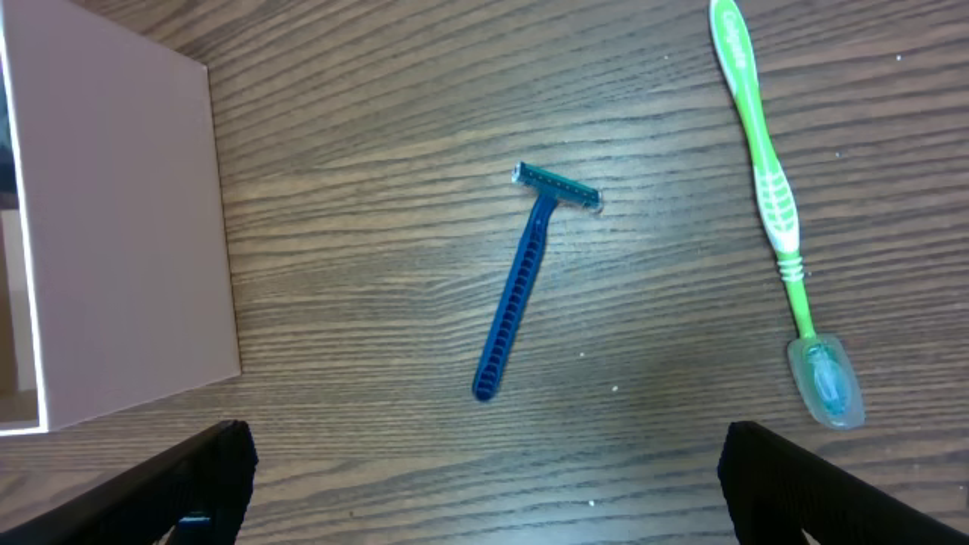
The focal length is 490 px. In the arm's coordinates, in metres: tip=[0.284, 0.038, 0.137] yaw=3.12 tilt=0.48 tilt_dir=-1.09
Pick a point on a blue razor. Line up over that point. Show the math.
Blue razor: pixel (556, 188)
Going straight down, the gripper lands at: (555, 338)
Error right in the picture ~ 0.000 m
Error up in the picture ~ 0.071 m
Picture right, in the arm's axes = (cos(yaw), sin(yaw)) = (cos(3.12), sin(3.12)) = (-1.000, 0.022)
Picture up, in the arm's axes = (-sin(yaw), cos(yaw)) = (-0.022, -1.000)
Move = error right * picture right + error up * picture up = 0.000 * (-1.000, 0.022) + 0.071 * (-0.022, -1.000) = (-0.002, -0.071) m
Target = tip + move = (0.284, 0.038) + (-0.002, -0.071) = (0.282, -0.033) m
Distance to move = sqrt((-0.002)**2 + (-0.071)**2) = 0.071 m
Already lined up (within 0.02 m)? 0.071 >= 0.02, so no
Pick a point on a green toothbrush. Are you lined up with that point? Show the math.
Green toothbrush: pixel (822, 370)
Going straight down, the gripper lands at: (555, 338)
Error right in the picture ~ 0.106 m
Error up in the picture ~ -0.005 m
Picture right, in the arm's axes = (cos(yaw), sin(yaw)) = (cos(3.12), sin(3.12)) = (-1.000, 0.022)
Picture up, in the arm's axes = (-sin(yaw), cos(yaw)) = (-0.022, -1.000)
Move = error right * picture right + error up * picture up = 0.106 * (-1.000, 0.022) + (-0.005) * (-0.022, -1.000) = (-0.106, 0.007) m
Target = tip + move = (0.284, 0.038) + (-0.106, 0.007) = (0.178, 0.045) m
Distance to move = sqrt((-0.106)**2 + 0.007**2) = 0.106 m
Lined up (within 0.02 m)? 0.106 >= 0.02, so no
